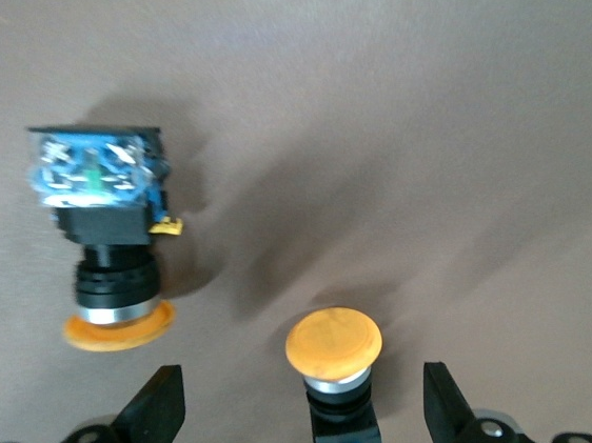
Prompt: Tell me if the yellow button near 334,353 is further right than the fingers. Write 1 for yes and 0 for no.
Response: 1

